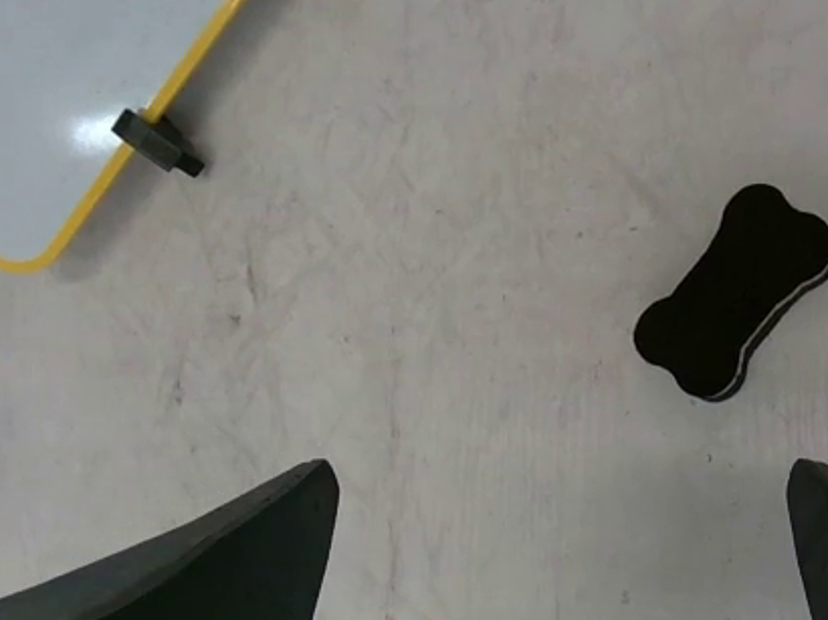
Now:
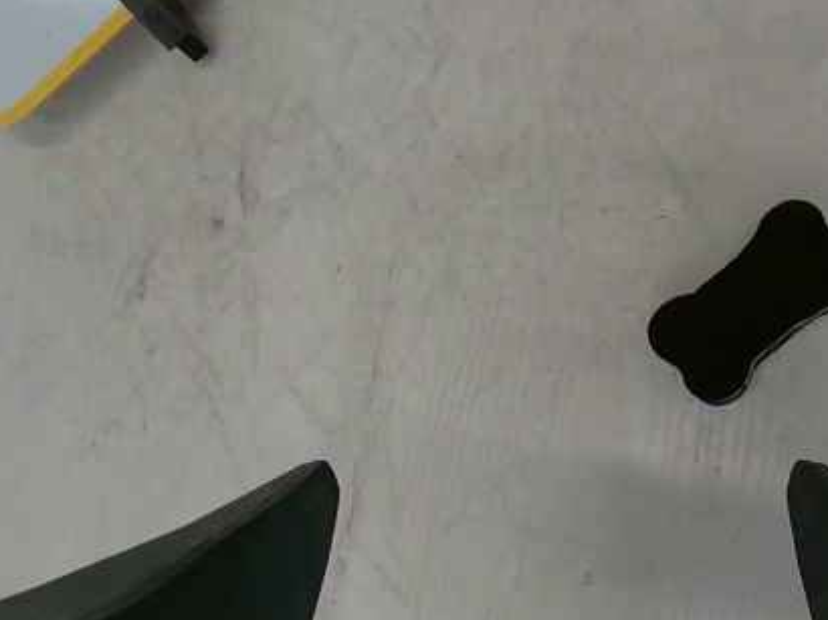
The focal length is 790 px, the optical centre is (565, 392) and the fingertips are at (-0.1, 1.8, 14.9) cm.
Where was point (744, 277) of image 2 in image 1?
[715, 270]
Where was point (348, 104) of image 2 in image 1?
[332, 186]
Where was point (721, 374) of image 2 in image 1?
[713, 370]
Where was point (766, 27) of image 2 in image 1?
[700, 28]
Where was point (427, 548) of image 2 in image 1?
[467, 591]
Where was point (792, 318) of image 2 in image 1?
[772, 300]
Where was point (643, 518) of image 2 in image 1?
[667, 527]
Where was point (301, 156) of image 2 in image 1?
[299, 243]
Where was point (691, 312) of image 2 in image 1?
[671, 314]
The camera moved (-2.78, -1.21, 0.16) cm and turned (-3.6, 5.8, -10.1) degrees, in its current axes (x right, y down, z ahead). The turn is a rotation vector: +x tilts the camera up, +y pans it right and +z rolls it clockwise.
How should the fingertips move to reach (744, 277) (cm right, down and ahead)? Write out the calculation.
Same point in image 1: (715, 270)
Lens distortion: small
Without the rotation = (715, 270) rotated by (3.6, -5.8, 10.1) degrees = (658, 242)
Disparity in x = 658 − 744 = -86 px
Pixels from centre = 658 − 565 = 93 px
Depth = (focal length × move right − pixels from centre × move ahead) ÷ disparity = (790 × (-2.78) − 93 × 0.16) ÷ (-86) = (-2196.2 − 14.88) ÷ (-86) = -2211.08 ÷ (-86) = 25.7 cm
Right of the camera = (x − centre x) × depth ÷ focal length = (744 − 565) × 25.7 ÷ 790 = 5.8 cm
Down from the camera = (y − centre y) × depth ÷ focal length = (277 − 392) × 25.7 ÷ 790 = -3.7 cm
Offset = (right, down, depth) − fingertips = (5.8, -3.7, 25.7) − (-0.1, 1.8, 14.9) = (5.9, -5.5, 10.8) cm
Between the fingers? no
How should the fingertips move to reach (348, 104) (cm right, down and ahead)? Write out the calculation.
Same point in image 1: (332, 186)
Lens distortion: small
Without the rotation = (332, 186) rotated by (3.6, -5.8, 10.1) degrees = (284, 77)
Disparity in x = 284 − 348 = -64 px
Pixels from centre = 284 − 565 = -281 px
Depth = (focal length × move right − pixels from centre × move ahead) ÷ disparity = (790 × (-2.78) − (-281) × 0.16) ÷ (-64) = (-2196.2 − (-44.96)) ÷ (-64) = -2151.24 ÷ (-64) = 33.6 cm
Right of the camera = (x − centre x) × depth ÷ focal length = (348 − 565) × 33.6 ÷ 790 = -9.2 cm
Down from the camera = (y − centre y) × depth ÷ focal length = (104 − 392) × 33.6 ÷ 790 = -12.2 cm
Offset = (right, down, depth) − fingertips = (-9.2, -12.2, 33.6) − (-0.1, 1.8, 14.9) = (-9.1, -14.0, 18.7) cm
Between the fingers? no
